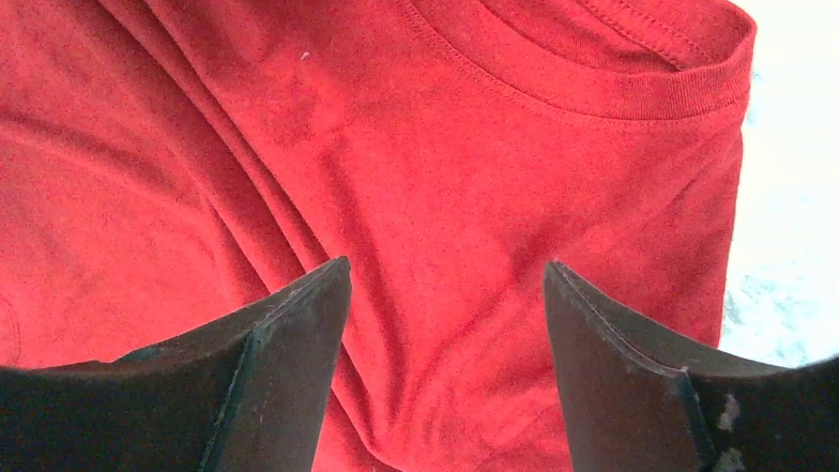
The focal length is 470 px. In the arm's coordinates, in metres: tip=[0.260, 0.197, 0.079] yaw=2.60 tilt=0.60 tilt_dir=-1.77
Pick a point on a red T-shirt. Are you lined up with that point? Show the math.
Red T-shirt: pixel (452, 119)
Going straight down, the gripper lands at: (482, 212)
Offset right in the picture ~ -0.014 m
Offset up in the picture ~ 0.041 m
Picture right, in the arm's axes = (cos(yaw), sin(yaw)) = (cos(2.60), sin(2.60)) = (-0.857, 0.516)
Picture up, in the arm's axes = (-sin(yaw), cos(yaw)) = (-0.516, -0.857)
Move = offset right * picture right + offset up * picture up = -0.014 * (-0.857, 0.516) + 0.041 * (-0.516, -0.857) = (-0.009, -0.042) m
Target = tip + move = (0.260, 0.197) + (-0.009, -0.042) = (0.251, 0.155) m
Distance to move = sqrt((-0.009)**2 + (-0.042)**2) = 0.043 m
Lined up (within 0.02 m)? 0.043 >= 0.02, so no
